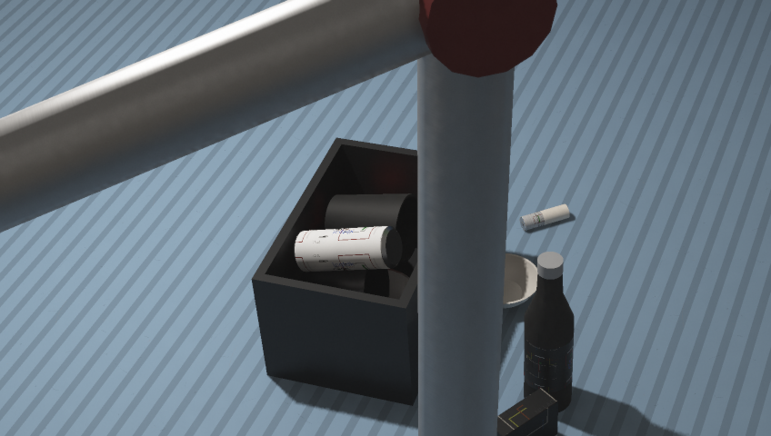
Given 3.6 meters, is the can near 347,249 nearer the camera than that? (Y/N)

Y

How far from the camera would you say the battery near 545,217 is, in metres? Number only.

2.03

Are the camera and the cup near 376,215 separated by more than 3.9 meters? (Y/N)

N

What depth does the camera see the bottle near 549,334 at, in metres? Number only.

1.68

